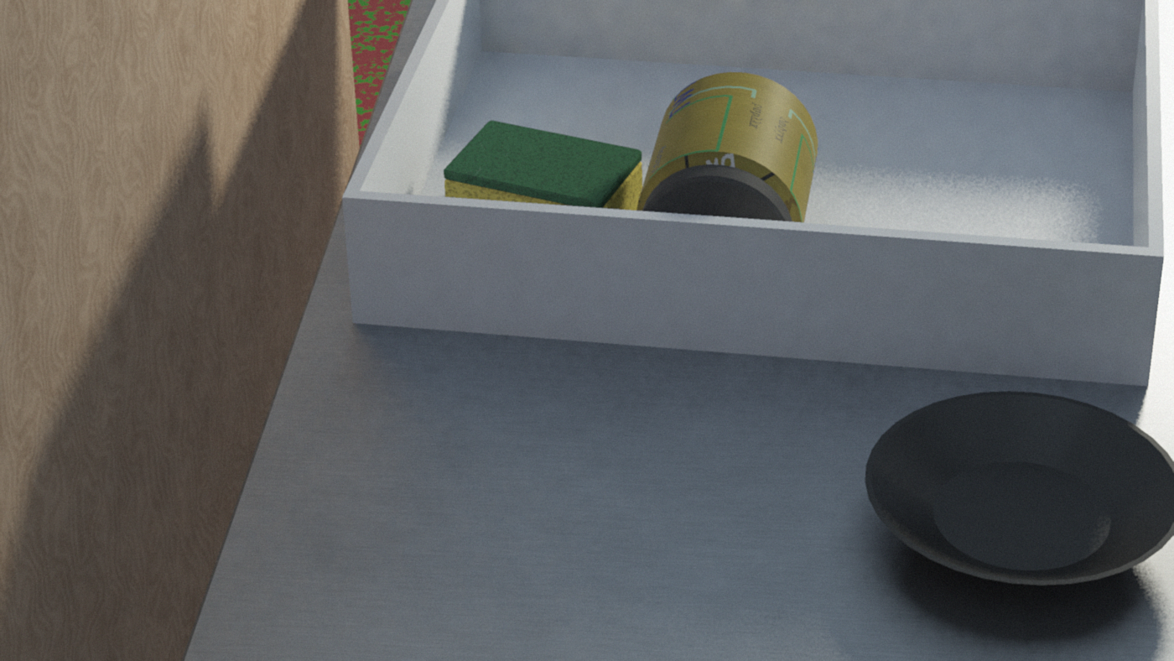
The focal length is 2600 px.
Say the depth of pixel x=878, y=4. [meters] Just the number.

1.50

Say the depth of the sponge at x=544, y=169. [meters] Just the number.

1.38

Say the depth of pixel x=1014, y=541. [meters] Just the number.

1.17

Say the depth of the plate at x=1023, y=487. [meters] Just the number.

1.20

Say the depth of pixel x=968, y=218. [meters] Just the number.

1.40

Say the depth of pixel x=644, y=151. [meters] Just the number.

1.46

